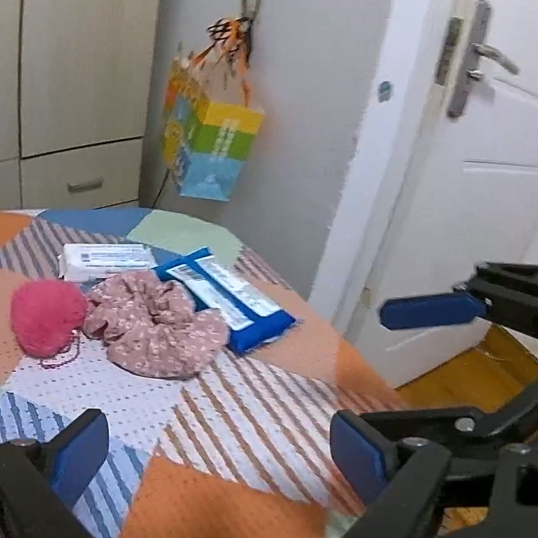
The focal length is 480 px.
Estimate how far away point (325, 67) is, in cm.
69.0
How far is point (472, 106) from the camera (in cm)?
71.4
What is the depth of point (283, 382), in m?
0.380
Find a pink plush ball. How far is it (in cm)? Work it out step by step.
Position in the image: (48, 309)
Edge pixels: (48, 279), (48, 357)
Apparent span = 357 − 279 = 78 px
True span ≈ 5.9 cm
Depth = focal length × true span ÷ apparent span = 480 × 5.9 ÷ 78 = 36.3 cm
